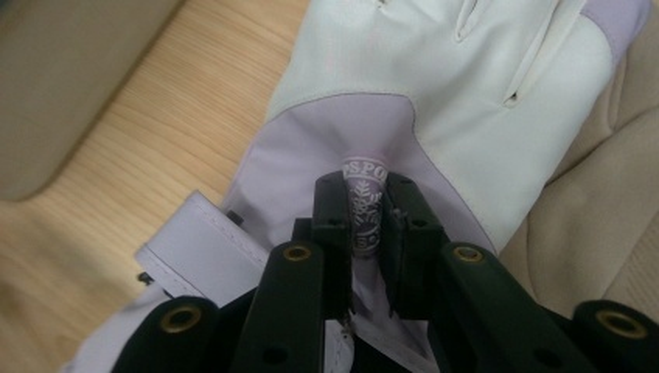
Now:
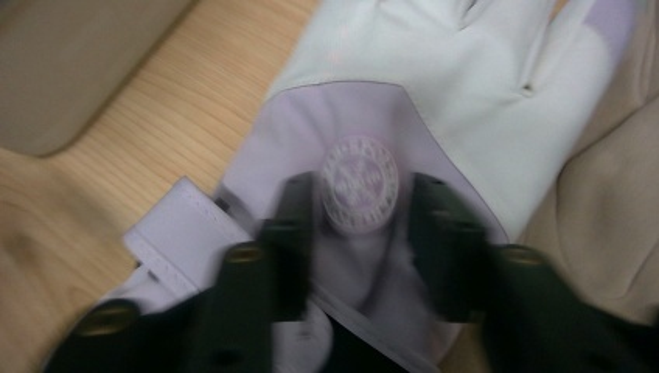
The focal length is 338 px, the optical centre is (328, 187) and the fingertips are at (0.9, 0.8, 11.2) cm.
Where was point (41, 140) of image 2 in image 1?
[19, 183]
